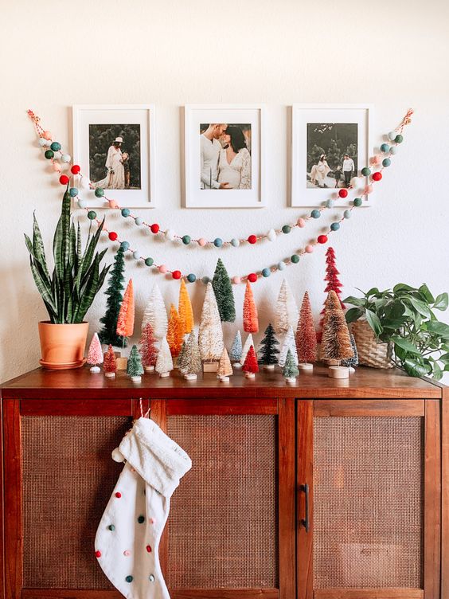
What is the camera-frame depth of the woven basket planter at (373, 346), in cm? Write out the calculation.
Edge pixels: (361, 318), (377, 368)
Physical size across the view ≈ 19.3 cm
Apparent size = √((377 - 361)² + (368 - 318)²) = 52 px
Focal length ≈ 440 px
Distance from the camera = focal length × physical size / apparent size = 440 × 19.3 / 52 = 163.3 cm
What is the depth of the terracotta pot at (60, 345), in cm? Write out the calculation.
Edge pixels: (39, 335), (87, 335)
Physical size across the view ≈ 17.9 cm
Apparent size = 87 - 39 = 48 px
Distance from the camera = focal length × physical size / apparent size = 440 × 17.9 / 48 = 164.1 cm
